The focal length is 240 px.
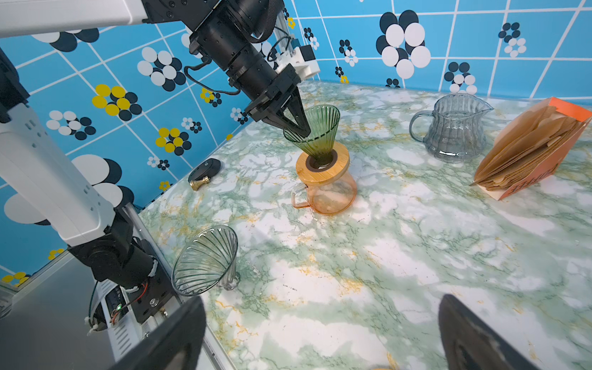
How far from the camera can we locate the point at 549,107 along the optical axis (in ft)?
0.987

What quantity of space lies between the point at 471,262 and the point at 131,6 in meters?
0.527

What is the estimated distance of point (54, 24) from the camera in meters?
0.280

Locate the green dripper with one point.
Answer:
(320, 126)

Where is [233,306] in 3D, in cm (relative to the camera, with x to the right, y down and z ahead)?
(-10.0, 18.9, 41.9)

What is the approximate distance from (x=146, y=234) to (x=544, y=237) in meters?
0.787

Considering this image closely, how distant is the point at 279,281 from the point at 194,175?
0.426 m

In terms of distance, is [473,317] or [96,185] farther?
[96,185]

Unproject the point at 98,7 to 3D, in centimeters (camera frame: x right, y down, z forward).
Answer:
(-21.5, -18.4, 27.8)

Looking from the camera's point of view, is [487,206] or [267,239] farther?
[267,239]

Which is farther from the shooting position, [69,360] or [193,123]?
[193,123]

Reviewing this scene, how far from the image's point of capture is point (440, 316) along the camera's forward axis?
9.0cm

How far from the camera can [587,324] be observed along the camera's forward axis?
0.777ft

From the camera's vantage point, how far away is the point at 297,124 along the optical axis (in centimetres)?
40.5

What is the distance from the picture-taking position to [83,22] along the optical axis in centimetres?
28.4

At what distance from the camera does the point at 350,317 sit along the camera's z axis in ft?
1.112

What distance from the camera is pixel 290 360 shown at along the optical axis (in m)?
0.335

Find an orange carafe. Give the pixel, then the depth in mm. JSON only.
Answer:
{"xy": [333, 199], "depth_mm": 482}

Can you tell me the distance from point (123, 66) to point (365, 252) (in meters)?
0.733
